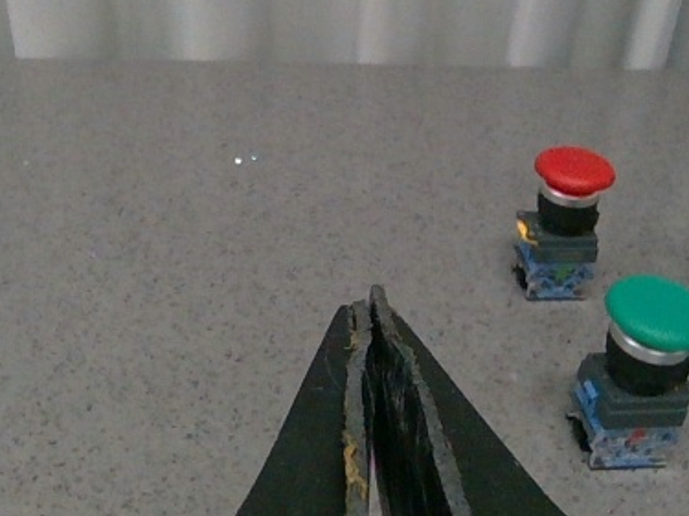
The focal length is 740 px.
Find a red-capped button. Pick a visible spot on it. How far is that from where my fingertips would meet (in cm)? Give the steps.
Where the fingertips would meet: at (350, 319), depth ≈ 10.2 cm
Red-capped button: at (570, 171), depth ≈ 36.0 cm
Ahead = object depth - fingertip depth = 36.0 - 10.2 = 25.8 cm
Right of the fingertips ≈ 13.1 cm
Down from the fingertips ≈ -1.8 cm
Straight-line distance = √(ahead² + right² + down²) = √(25.8² + 13.1² + (-1.8)²) = 29.0 cm
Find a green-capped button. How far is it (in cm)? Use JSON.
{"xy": [656, 311], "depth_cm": 27.5}
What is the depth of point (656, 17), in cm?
65.4
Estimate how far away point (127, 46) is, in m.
0.694
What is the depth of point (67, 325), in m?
0.371
